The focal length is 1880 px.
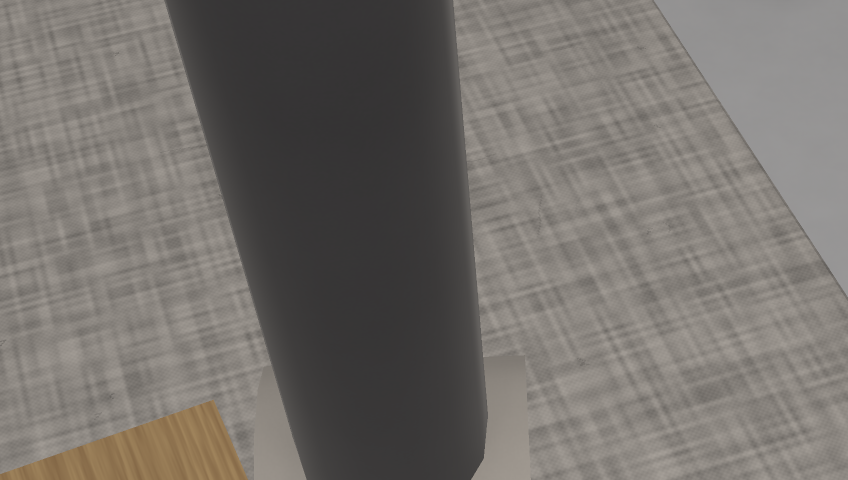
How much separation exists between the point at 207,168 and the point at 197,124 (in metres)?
0.030

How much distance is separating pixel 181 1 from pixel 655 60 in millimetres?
566

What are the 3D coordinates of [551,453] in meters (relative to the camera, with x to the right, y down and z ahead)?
(0.048, 0.080, 0.705)

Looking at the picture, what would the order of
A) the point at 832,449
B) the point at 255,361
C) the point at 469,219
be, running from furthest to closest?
the point at 255,361, the point at 832,449, the point at 469,219

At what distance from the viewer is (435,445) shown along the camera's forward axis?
45.4 centimetres

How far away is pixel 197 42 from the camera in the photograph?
0.321 meters

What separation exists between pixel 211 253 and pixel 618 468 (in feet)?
0.663

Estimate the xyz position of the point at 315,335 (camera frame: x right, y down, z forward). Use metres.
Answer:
(-0.023, 0.020, 0.400)

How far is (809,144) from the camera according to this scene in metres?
2.153

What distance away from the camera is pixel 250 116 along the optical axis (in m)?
0.332

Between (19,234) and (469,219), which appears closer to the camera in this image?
(469,219)

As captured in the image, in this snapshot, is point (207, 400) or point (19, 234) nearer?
point (207, 400)

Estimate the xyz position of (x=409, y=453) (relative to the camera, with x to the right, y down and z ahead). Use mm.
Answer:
(-3, 51, 449)

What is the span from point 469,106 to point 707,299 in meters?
0.155

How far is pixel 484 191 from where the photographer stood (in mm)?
806

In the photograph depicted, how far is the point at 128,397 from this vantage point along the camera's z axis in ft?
2.421

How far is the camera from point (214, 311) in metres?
0.767

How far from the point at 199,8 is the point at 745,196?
514mm

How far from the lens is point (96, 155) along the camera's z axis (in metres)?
0.839

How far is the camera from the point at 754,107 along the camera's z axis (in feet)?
7.230

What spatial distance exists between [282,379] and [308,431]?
0.021 metres

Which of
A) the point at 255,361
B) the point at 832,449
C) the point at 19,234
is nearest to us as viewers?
the point at 832,449
